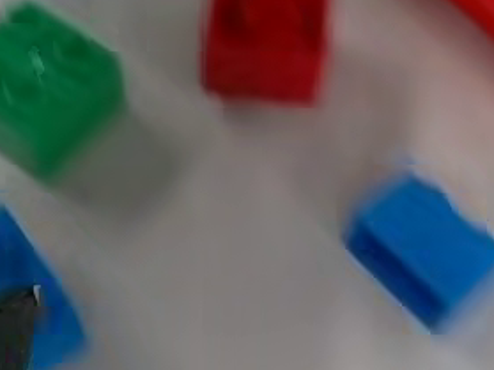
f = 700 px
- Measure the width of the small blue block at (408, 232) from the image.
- Roughly 1.3 inches.
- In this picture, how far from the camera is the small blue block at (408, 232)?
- 6.5 inches from the camera.
